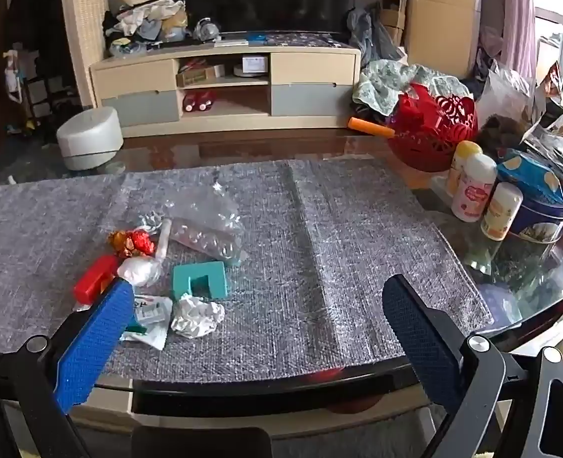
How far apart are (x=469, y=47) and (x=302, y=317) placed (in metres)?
1.91

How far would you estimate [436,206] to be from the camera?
1.563 ft

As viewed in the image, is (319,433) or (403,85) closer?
(319,433)

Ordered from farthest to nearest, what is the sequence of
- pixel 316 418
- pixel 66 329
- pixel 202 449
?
pixel 316 418 > pixel 202 449 > pixel 66 329

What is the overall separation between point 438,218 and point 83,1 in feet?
6.09

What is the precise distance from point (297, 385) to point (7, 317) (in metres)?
0.37

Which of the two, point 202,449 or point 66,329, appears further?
point 202,449

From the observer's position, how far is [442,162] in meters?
0.51

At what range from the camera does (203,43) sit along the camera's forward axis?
1434 millimetres

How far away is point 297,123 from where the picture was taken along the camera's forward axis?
1.63 metres

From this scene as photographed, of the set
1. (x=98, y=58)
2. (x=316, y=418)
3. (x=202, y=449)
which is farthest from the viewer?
(x=98, y=58)

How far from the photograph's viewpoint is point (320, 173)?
542mm

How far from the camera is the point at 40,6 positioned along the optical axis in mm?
1132

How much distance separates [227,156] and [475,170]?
0.45 meters

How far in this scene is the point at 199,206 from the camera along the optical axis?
38.0 centimetres

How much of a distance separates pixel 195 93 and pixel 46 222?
142.2 cm

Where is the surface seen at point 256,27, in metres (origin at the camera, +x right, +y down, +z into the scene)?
(-0.133, -1.223, 1.583)

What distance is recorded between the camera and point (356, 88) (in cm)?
152.3

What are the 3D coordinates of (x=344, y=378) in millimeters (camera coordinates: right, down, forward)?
(62, 145, 268)

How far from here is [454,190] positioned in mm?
480

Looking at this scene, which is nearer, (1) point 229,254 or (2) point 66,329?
(2) point 66,329

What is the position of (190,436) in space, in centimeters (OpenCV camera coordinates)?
(-11.5, 28.8, 33.6)

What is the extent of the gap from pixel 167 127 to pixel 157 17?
2.258 ft
